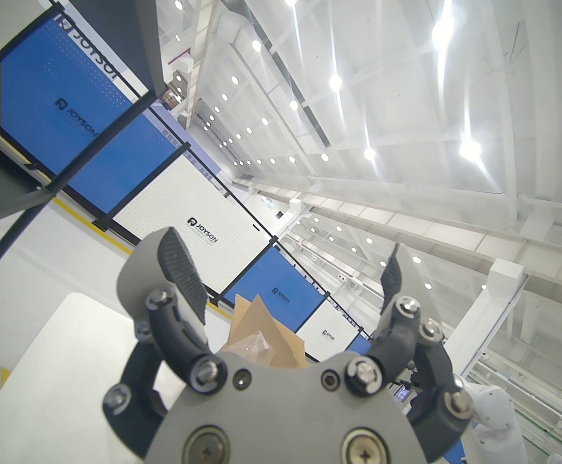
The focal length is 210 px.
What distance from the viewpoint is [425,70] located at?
5.21 m

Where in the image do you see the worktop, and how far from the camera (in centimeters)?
[66, 343], 32.9 centimeters

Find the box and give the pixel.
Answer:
(264, 325)

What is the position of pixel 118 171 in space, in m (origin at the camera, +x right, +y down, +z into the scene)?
(-1.605, -0.575, 1.925)

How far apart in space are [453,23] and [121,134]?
6781mm

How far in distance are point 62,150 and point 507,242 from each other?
10.30 m

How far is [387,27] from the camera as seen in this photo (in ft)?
16.38

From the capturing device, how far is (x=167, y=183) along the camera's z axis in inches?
83.77

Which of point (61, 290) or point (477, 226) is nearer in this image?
point (61, 290)

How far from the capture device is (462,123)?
5.51 metres

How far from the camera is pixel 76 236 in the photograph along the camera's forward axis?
1.57 metres

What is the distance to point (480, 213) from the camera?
274.20 inches

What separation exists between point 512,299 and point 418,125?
6024 mm

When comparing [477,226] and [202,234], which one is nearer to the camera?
[202,234]

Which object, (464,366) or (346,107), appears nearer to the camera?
(464,366)

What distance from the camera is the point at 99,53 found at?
1.61 metres

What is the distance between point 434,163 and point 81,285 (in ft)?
29.30

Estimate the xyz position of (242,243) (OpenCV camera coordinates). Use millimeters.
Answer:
(-561, 146, 2633)

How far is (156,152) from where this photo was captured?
201.4cm
